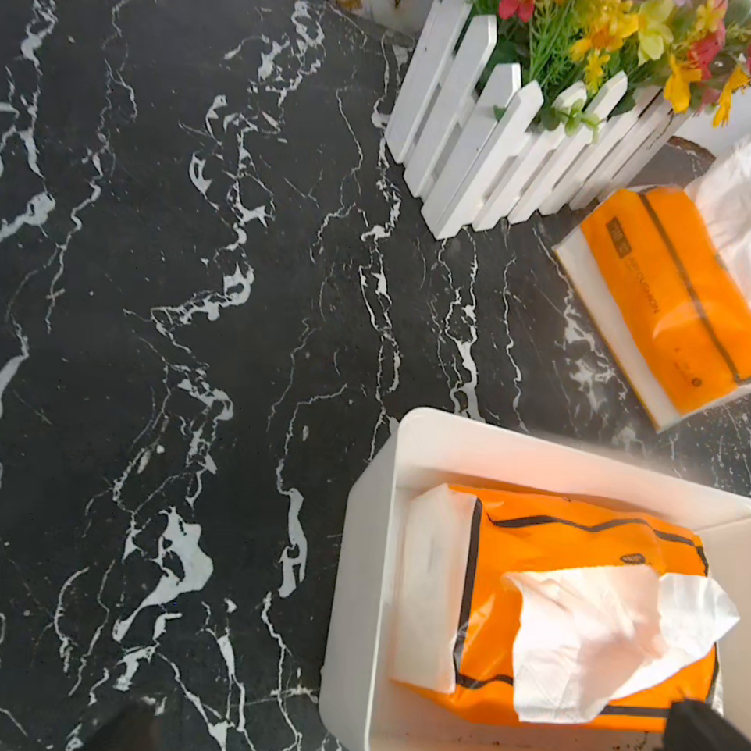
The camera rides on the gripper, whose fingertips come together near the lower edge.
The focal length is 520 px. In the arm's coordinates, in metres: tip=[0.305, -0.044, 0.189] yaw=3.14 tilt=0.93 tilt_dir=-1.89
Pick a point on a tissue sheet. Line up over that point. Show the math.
Tissue sheet: pixel (616, 627)
Where the gripper would land: (276, 690)
Offset right in the image ≈ 0.133 m
Offset up in the image ≈ 0.024 m
Image right, in the arm's axes = (cos(yaw), sin(yaw)) = (cos(3.14), sin(3.14)) = (-1.000, 0.002)
Image up, in the arm's axes = (-sin(yaw), cos(yaw)) = (-0.002, -1.000)
Move = offset right × image right + offset up × image up = 0.133 × (-1.000, 0.002) + 0.024 × (-0.002, -1.000) = (-0.133, -0.024) m
Target = tip + move = (0.305, -0.044) + (-0.133, -0.024) = (0.172, -0.068) m
Distance to move = √((-0.133)² + (-0.024)²) = 0.135 m
Already lined up (within 0.02 m)? 0.135 ≥ 0.02, so no
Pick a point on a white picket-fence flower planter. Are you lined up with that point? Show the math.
White picket-fence flower planter: pixel (491, 168)
Where the gripper would land: (276, 690)
Offset right in the image ≈ 0.093 m
Offset up in the image ≈ 0.276 m
Image right, in the arm's axes = (cos(yaw), sin(yaw)) = (cos(3.14), sin(3.14)) = (-1.000, 0.002)
Image up, in the arm's axes = (-sin(yaw), cos(yaw)) = (-0.002, -1.000)
Move = offset right × image right + offset up × image up = 0.093 × (-1.000, 0.002) + 0.276 × (-0.002, -1.000) = (-0.094, -0.276) m
Target = tip + move = (0.305, -0.044) + (-0.094, -0.276) = (0.211, -0.320) m
Distance to move = √((-0.094)² + (-0.276)²) = 0.292 m
Lined up (within 0.02 m)? 0.292 ≥ 0.02, so no
